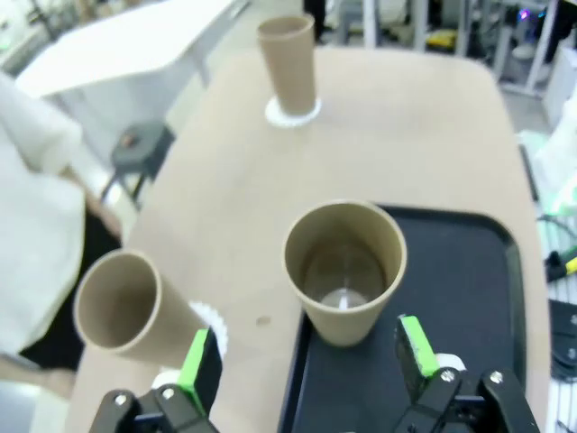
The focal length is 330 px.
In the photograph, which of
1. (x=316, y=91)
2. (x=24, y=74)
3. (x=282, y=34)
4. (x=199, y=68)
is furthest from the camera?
(x=24, y=74)

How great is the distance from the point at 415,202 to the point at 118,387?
0.459 metres

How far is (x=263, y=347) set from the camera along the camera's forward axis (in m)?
0.351

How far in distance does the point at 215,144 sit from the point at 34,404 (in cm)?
172.5

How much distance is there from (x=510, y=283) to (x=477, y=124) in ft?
0.933

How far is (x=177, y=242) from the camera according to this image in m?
0.445

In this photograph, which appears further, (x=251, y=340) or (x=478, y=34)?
(x=478, y=34)

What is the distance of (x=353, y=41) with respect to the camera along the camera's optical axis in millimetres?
2098

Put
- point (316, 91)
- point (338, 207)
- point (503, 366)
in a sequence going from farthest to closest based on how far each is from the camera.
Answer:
1. point (316, 91)
2. point (503, 366)
3. point (338, 207)

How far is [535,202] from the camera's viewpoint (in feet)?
1.746

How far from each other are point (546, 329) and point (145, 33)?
1306mm

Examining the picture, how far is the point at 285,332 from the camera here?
14.05 inches

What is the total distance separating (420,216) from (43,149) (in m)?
0.639

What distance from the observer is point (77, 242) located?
1.691 feet

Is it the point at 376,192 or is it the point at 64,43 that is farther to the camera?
the point at 64,43

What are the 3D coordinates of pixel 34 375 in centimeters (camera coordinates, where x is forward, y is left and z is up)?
(44.8, 49.3, -29.9)

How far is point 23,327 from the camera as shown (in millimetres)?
401

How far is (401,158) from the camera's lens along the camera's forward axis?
46.0 cm

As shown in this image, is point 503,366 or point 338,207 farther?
point 503,366

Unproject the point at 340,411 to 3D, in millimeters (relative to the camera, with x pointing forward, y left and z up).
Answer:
(298, -54, -196)

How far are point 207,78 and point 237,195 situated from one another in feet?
2.754

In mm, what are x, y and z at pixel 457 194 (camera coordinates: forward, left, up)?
(413, -234, 38)

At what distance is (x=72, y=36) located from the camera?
1269mm
